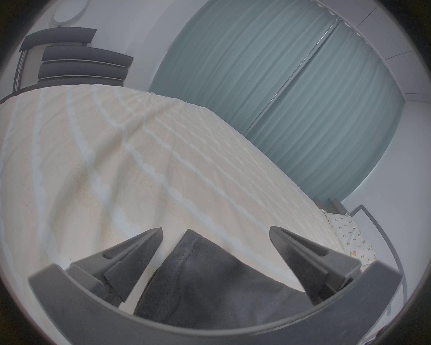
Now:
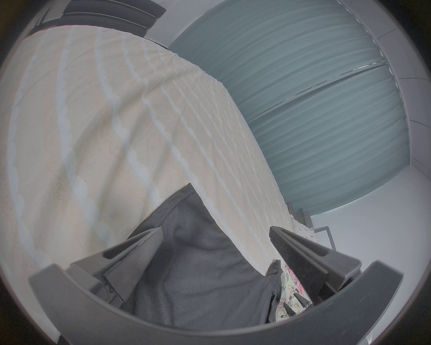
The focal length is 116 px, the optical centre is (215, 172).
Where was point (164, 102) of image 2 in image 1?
[149, 142]
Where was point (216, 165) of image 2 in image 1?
[229, 192]
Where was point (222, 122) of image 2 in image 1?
[220, 143]
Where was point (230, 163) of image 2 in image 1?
[243, 183]
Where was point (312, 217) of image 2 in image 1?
[342, 202]
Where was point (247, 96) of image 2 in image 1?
[235, 111]
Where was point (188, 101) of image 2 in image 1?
[177, 133]
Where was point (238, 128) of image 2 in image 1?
[238, 143]
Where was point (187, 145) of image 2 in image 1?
[187, 181]
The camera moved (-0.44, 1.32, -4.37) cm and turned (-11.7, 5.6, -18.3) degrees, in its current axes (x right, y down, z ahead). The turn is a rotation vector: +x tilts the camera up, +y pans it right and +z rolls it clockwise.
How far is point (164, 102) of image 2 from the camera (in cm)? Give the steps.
In image 1: (149, 142)
Lens distortion: too large to triangulate
Depth ≈ 21.5 cm
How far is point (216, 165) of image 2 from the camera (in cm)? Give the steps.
In image 1: (229, 192)
Lens distortion: small
With the camera's turn undone = (229, 192) rotated by (11.7, -5.6, 18.3) degrees = (215, 170)
Parallax in y = 170 - 165 = 5 px, too small to triangulate
Depth ≈ 28.6 cm
